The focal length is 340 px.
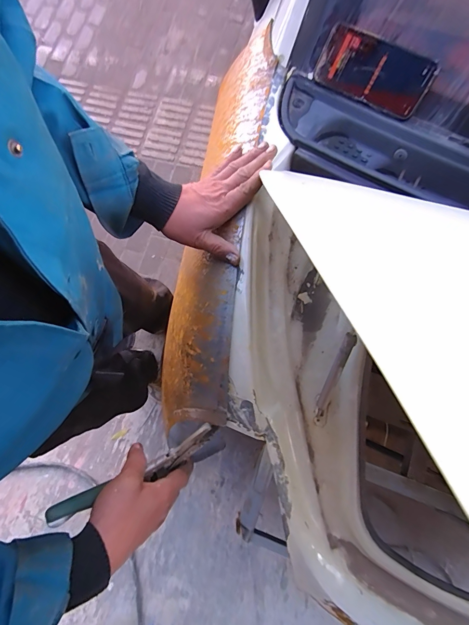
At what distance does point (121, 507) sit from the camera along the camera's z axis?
1.203ft

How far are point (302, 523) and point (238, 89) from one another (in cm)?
68.3

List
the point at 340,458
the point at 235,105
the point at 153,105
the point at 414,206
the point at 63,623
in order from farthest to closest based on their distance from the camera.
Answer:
1. the point at 153,105
2. the point at 63,623
3. the point at 235,105
4. the point at 340,458
5. the point at 414,206

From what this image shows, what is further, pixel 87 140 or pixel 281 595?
pixel 281 595

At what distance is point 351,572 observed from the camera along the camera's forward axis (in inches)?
19.08

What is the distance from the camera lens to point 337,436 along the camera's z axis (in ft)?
1.61

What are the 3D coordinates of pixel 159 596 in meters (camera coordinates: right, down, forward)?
(-0.235, 0.883, 1.046)

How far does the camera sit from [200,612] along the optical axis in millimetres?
1037

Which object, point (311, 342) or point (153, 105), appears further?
point (153, 105)

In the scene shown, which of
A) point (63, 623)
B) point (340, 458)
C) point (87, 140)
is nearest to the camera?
point (87, 140)

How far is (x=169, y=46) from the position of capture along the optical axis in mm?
1902

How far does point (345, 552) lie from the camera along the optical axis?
494 mm

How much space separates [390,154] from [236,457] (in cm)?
107.7

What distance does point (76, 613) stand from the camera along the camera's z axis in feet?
3.27

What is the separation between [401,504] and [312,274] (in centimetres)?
105.3

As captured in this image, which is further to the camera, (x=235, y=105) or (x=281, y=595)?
(x=281, y=595)

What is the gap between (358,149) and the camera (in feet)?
1.70

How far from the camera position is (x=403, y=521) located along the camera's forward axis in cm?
111.2

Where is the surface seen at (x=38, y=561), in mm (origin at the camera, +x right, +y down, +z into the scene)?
(-181, 230, 310)

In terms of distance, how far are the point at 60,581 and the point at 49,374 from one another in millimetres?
219

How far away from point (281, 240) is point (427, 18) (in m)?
0.85

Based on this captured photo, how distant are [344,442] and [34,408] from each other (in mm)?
407

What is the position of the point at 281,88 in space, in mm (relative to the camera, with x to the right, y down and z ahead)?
(76, -363, 544)
